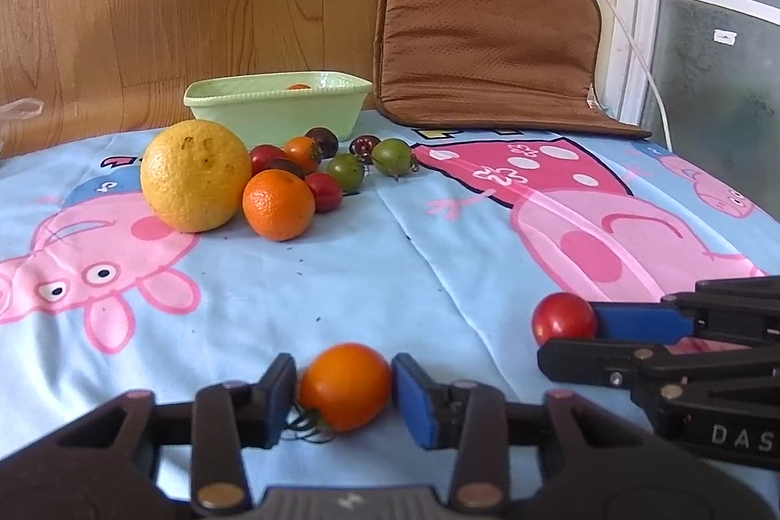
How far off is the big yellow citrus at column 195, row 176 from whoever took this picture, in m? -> about 0.221 metres
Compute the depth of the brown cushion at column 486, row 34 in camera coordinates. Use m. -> about 0.520 metres
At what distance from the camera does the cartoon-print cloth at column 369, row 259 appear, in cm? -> about 22.8 centimetres
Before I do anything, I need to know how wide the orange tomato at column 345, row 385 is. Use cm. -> about 3.1 centimetres
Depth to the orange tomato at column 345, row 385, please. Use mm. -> about 131 millimetres
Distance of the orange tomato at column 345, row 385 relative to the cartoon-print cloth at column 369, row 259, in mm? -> about 105 millimetres
